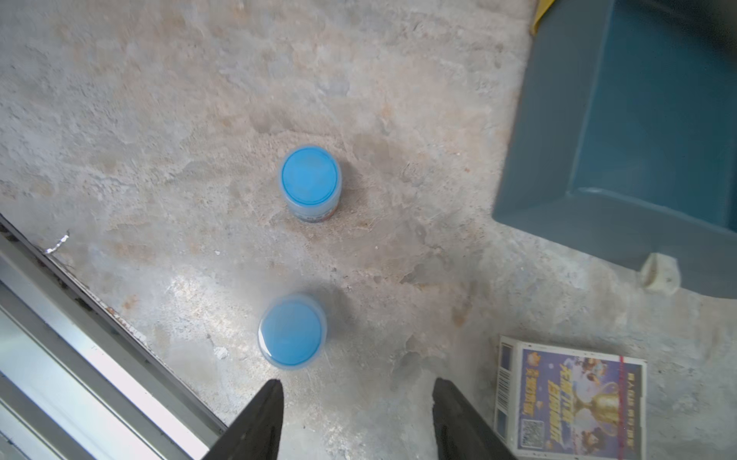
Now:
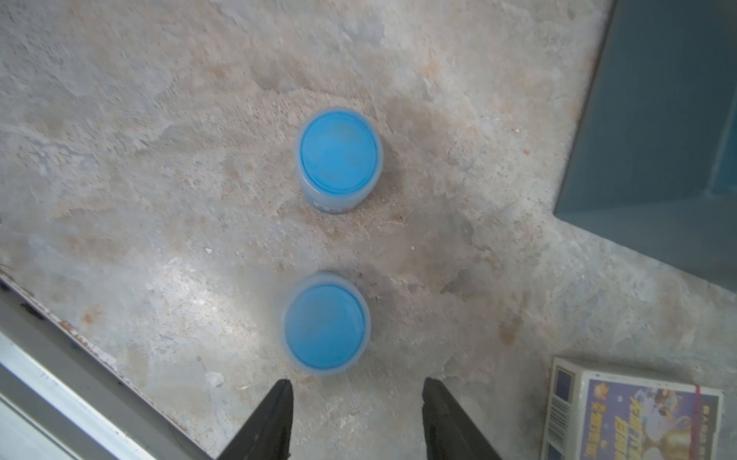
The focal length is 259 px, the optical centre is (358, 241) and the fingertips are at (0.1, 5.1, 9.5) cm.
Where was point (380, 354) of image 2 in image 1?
[352, 333]
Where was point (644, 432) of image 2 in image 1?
[575, 394]
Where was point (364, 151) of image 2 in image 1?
[327, 173]
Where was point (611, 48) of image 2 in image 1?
[527, 89]
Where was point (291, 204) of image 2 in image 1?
[280, 216]
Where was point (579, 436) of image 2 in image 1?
[517, 397]
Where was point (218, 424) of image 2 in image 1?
[223, 389]
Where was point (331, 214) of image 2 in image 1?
[310, 222]
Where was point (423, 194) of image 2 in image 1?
[383, 206]
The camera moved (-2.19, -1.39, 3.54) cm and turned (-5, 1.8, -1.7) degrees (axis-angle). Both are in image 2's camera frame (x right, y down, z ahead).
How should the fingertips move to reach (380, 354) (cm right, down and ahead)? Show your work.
In image 1: (352, 333)
Lens distortion: small
Corrected for the turn = (352, 333) rotated by (5, -1.8, 1.7) degrees = (342, 308)
Disparity in y = 308 − 354 = -46 px
Pixels from centre = 308 − 241 = 67 px
Depth = (focal length × move down − pixels from centre × move ahead) ÷ disparity = (259 × (-1.39) − 67 × 3.54) ÷ (-46) = (-360.01 − 237.18) ÷ (-46) = -597.19 ÷ (-46) = 13.0 cm
Right of the camera ≈ 1.1 cm
Down from the camera ≈ 5.3 cm
Offset = (right, down, depth) − fingertips = (1.1, 5.3, 13.0) − (0.1, 5.1, 9.5) = (1.0, 0.2, 3.5) cm
Would closing now pinch that exact spot? no
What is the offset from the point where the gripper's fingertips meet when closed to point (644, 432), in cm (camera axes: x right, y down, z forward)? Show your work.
In image 1: (575, 394)
Lens distortion: small
Corrected for the turn = (575, 394) rotated by (5, -1.8, 1.7) degrees = (548, 367)
Disparity in x = 548 − 644 = -96 px
Pixels from centre = 548 − 358 = 190 px
Depth = (focal length × move right − pixels from centre × move ahead) ÷ disparity = (259 × (-2.19) − 190 × 3.54) ÷ (-96) = (-567.21 − 672.6) ÷ (-96) = -1239.81 ÷ (-96) = 12.9 cm
Right of the camera ≈ 14.4 cm
Down from the camera ≈ 8.9 cm
Offset = (right, down, depth) − fingertips = (14.4, 8.9, 12.9) − (0.1, 5.1, 9.5) = (14.3, 3.8, 3.4) cm
Would closing now pinch that exact spot? no
